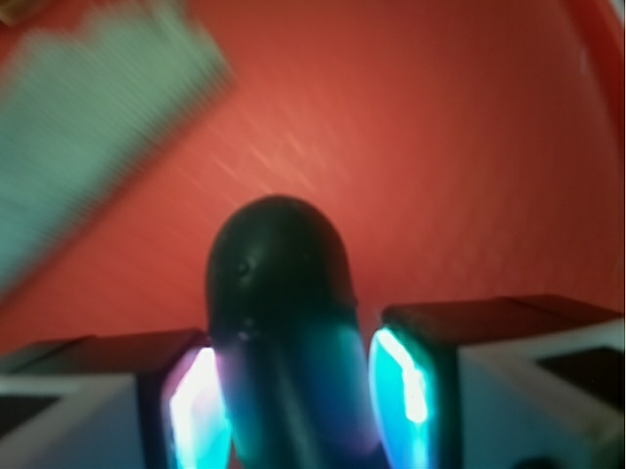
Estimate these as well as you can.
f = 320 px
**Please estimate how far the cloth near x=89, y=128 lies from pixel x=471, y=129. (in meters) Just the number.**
0.149

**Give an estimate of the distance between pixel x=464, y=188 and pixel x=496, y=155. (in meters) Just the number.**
0.018

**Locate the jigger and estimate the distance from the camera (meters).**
not in view

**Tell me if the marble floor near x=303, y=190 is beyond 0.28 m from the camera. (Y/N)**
no marble floor in view

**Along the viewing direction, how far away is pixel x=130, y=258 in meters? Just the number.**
0.126

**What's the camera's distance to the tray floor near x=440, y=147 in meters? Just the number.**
0.122

